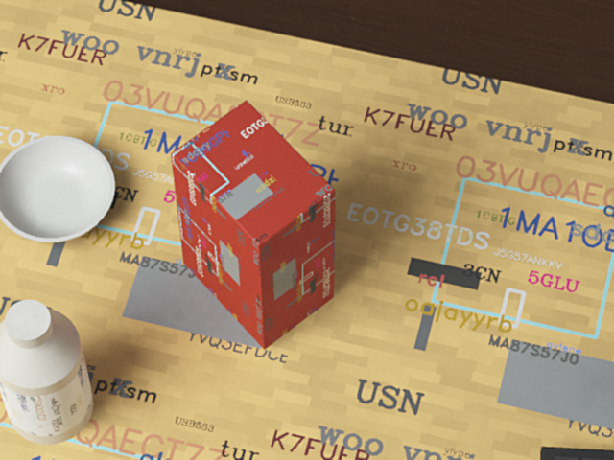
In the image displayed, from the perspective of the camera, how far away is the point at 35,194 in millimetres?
1607

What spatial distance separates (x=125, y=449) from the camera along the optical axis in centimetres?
151.0

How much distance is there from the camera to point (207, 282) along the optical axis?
1.560 m

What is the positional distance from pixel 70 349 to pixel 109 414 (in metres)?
0.105

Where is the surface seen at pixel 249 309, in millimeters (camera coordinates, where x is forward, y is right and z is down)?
(1514, -41, 56)

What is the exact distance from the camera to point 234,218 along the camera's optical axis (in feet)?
4.652

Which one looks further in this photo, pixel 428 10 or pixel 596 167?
pixel 428 10

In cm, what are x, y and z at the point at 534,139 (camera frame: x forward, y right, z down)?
(163.4, 17.5, -7.0)

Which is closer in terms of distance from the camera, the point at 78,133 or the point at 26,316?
the point at 26,316

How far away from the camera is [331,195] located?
56.35 inches

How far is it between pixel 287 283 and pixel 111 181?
0.182m

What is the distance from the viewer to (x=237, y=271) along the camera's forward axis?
58.40 inches

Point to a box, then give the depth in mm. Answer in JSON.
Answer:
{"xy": [255, 223], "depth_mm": 1416}

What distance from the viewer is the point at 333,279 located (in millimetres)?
1541

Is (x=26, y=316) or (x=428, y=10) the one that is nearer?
(x=26, y=316)

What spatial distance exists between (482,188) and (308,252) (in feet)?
0.648

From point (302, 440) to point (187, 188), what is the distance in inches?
7.97

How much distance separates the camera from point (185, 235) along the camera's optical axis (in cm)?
153.3
